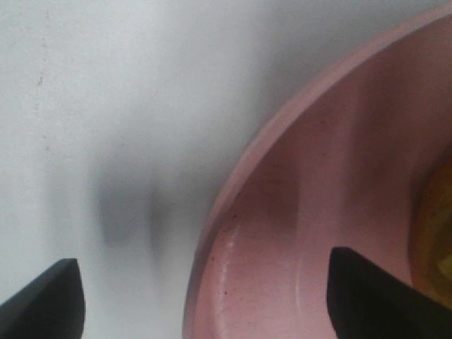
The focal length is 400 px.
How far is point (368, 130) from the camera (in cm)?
13.4
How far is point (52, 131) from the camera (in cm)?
13.5
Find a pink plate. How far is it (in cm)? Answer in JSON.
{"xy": [333, 174], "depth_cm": 13.8}
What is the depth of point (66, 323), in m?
0.12
